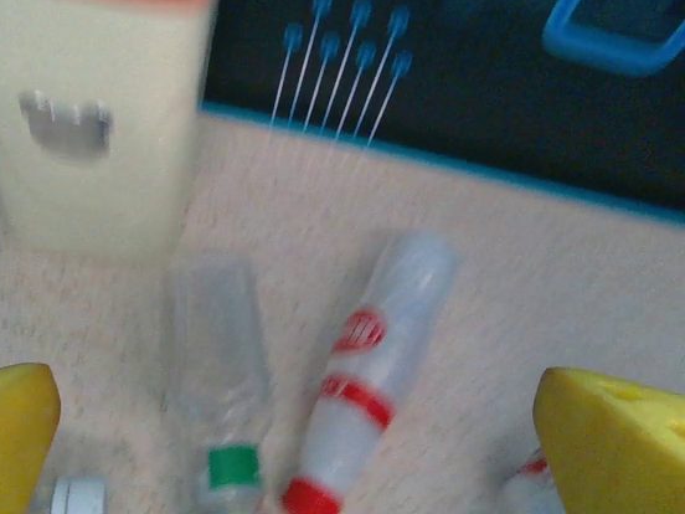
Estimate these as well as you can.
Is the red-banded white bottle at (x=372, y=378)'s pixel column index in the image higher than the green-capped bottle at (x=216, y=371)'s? yes
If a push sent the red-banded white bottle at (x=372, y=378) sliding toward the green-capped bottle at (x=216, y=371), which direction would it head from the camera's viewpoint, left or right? left
